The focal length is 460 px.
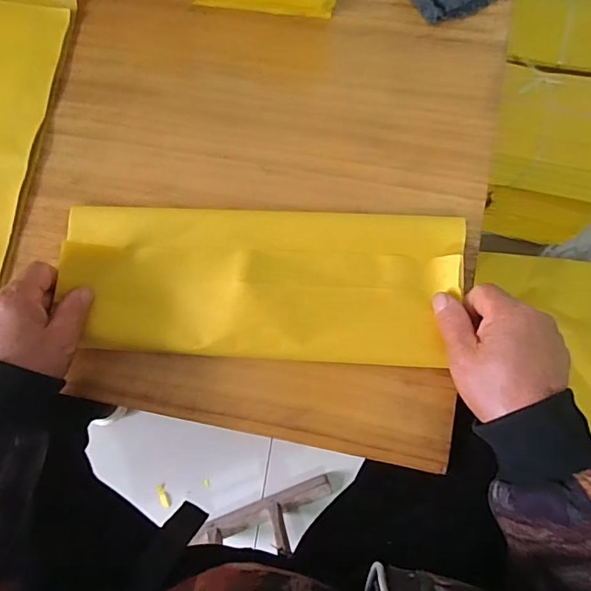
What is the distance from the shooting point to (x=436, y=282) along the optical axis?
0.356 meters

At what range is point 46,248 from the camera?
380 mm

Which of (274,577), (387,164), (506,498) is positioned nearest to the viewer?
(506,498)

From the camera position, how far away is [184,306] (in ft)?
1.141

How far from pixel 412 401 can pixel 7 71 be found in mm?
439

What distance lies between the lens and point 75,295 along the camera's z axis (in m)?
0.336

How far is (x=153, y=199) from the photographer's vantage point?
0.383 meters

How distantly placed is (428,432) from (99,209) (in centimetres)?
32.0

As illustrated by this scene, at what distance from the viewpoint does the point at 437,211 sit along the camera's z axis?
0.376m

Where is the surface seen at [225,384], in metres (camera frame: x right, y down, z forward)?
(-0.055, 0.070, 0.357)

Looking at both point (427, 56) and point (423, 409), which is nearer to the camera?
point (423, 409)

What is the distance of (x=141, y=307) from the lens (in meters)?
0.345

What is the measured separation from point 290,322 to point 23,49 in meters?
0.336

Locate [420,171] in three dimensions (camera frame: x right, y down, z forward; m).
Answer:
(0.101, -0.101, 0.381)

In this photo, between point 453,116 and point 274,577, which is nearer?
point 274,577

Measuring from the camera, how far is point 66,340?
315mm

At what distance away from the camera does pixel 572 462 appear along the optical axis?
280mm

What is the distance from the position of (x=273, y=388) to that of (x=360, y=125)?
0.230 meters

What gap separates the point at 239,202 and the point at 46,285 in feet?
0.536

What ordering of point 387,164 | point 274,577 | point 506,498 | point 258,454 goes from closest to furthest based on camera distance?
1. point 506,498
2. point 274,577
3. point 387,164
4. point 258,454

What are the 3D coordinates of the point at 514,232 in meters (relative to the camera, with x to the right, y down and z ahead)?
(0.332, -0.097, 0.716)

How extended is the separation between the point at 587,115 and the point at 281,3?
40.6 cm

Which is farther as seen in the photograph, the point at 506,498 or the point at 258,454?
the point at 258,454
